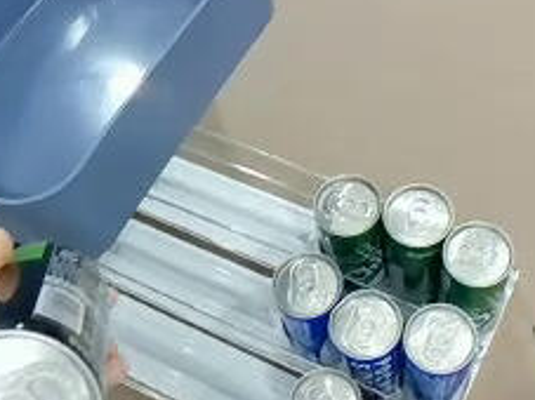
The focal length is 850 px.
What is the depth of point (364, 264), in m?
0.677
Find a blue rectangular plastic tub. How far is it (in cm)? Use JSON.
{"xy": [41, 85], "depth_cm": 59.2}
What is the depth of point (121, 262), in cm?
78.4
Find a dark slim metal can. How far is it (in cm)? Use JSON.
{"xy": [349, 234], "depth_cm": 62.3}
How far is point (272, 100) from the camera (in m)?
0.836
